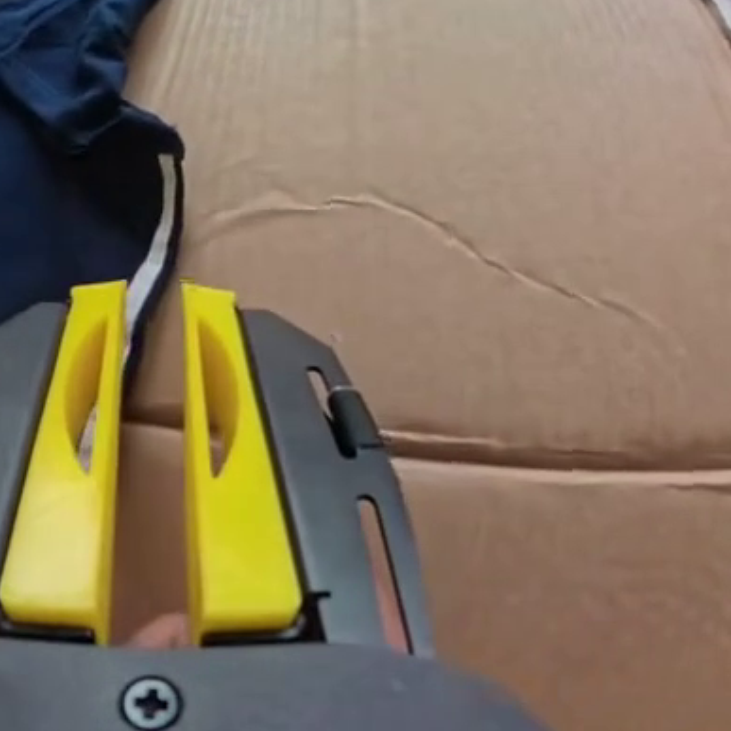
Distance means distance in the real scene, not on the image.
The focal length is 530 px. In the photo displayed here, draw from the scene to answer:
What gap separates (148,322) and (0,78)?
0.222m

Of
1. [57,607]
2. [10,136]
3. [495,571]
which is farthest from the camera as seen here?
[10,136]

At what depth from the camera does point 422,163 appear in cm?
25.7

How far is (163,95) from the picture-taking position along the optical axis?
0.917 ft

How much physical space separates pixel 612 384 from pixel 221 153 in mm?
220

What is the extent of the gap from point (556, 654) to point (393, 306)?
0.154 m

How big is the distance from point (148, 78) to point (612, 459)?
0.327 meters

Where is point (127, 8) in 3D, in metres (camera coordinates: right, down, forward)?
(-0.135, -0.228, 0.263)

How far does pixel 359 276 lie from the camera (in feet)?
0.781

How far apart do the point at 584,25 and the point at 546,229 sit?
0.524ft

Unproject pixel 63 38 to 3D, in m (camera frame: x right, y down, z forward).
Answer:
(-0.189, -0.224, 0.272)

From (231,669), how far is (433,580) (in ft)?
0.505

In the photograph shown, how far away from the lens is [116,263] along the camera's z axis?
0.224m

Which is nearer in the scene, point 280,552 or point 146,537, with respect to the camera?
point 280,552

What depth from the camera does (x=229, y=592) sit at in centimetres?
6.4

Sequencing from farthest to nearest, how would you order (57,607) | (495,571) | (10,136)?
(10,136) > (495,571) > (57,607)

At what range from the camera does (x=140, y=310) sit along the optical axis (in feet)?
0.681

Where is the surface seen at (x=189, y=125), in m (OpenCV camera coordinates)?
(-0.094, -0.137, 0.271)

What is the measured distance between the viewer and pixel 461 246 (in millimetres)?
241

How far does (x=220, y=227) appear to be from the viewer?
0.815 feet

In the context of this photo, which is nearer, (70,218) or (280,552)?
(280,552)

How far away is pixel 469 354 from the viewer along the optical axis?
0.739 ft

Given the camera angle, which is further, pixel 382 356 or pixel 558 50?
pixel 558 50
